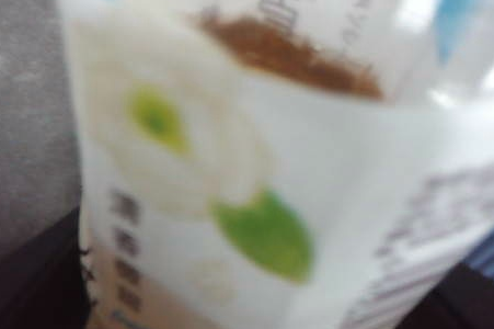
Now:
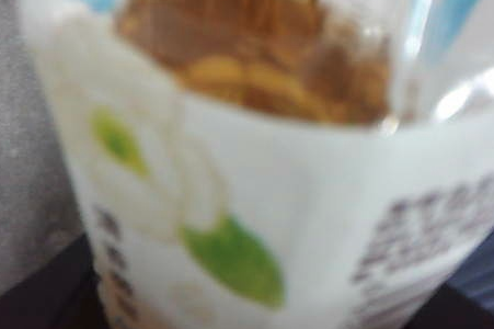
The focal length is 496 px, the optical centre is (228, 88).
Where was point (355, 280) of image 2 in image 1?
on the gripper
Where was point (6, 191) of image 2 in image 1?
out of view
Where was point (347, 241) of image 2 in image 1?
on the gripper
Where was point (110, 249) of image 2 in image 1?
on the gripper
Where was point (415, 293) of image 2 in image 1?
on the gripper
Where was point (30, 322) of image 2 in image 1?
on the gripper
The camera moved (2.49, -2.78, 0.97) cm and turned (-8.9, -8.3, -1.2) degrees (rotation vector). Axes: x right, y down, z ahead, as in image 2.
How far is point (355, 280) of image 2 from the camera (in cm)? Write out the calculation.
In image 1: it moves with the camera, so can't triangulate
Depth by eye ≈ 8.6 cm
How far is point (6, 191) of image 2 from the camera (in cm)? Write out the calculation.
In image 1: out of view, so can't triangulate
Depth by eye ≈ 20.8 cm
